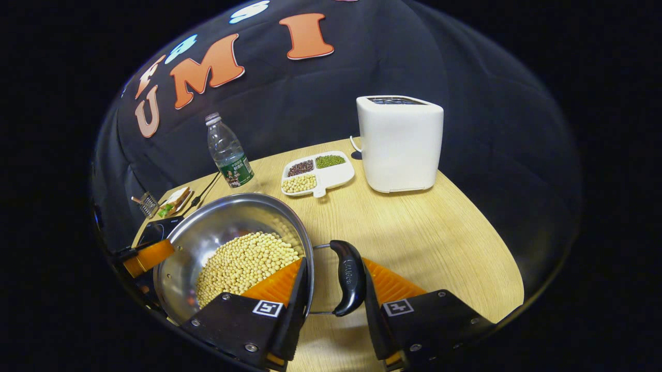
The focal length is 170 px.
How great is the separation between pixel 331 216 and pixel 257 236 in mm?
119

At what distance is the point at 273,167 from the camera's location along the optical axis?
45.2 centimetres

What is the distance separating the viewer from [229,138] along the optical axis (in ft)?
0.80

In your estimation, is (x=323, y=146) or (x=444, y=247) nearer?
(x=444, y=247)

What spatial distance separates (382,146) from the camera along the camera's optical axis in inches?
8.38

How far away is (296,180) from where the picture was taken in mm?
328

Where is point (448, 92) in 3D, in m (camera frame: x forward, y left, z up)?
(0.410, -0.466, 0.440)

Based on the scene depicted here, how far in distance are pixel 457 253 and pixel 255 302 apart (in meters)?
0.22

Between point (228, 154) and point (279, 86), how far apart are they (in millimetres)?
401

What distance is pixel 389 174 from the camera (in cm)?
23.8

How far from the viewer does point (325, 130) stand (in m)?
0.59

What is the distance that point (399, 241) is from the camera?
7.45 inches

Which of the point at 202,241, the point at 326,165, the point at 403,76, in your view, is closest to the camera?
the point at 202,241

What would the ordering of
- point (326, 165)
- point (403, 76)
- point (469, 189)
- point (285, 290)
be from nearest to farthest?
point (285, 290)
point (326, 165)
point (403, 76)
point (469, 189)

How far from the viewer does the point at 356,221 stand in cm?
23.3

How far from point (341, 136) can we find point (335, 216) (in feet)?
1.52

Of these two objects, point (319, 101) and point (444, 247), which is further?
point (319, 101)

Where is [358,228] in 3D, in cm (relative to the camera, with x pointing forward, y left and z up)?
(22.3, -3.8, -6.0)

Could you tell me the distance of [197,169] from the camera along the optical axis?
0.60 metres

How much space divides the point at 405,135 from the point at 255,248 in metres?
0.27

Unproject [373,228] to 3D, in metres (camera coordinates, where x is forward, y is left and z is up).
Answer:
(0.217, -0.058, -0.059)

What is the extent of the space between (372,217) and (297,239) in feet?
0.39

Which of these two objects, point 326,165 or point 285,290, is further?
point 326,165
